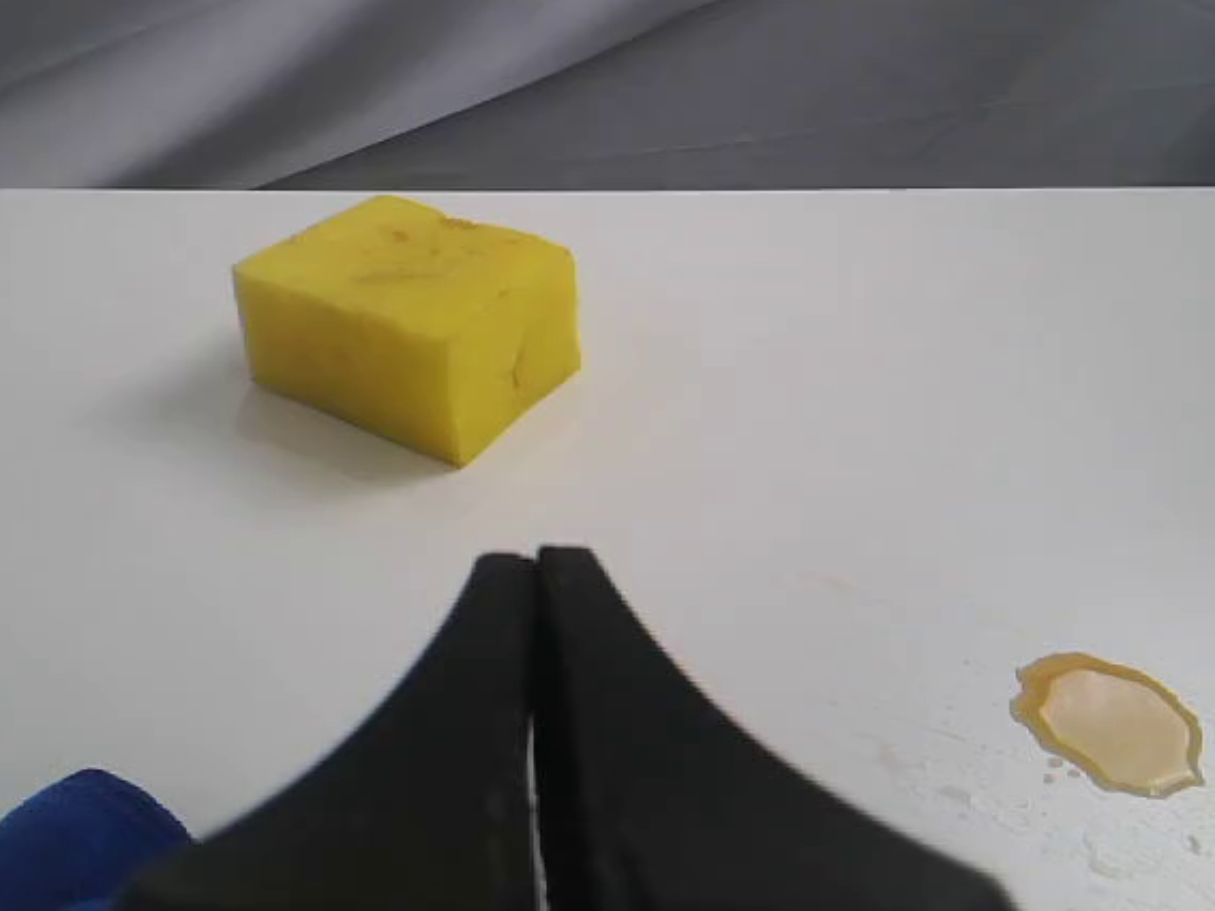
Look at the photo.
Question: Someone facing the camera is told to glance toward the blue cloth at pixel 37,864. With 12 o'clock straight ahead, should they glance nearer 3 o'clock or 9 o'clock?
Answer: 3 o'clock

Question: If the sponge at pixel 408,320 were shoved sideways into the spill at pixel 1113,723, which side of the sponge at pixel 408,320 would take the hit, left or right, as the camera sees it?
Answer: right

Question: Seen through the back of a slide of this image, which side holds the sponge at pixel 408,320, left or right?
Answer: right

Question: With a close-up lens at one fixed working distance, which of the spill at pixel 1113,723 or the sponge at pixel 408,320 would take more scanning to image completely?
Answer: the sponge

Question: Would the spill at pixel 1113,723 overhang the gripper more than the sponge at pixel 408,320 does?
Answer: no

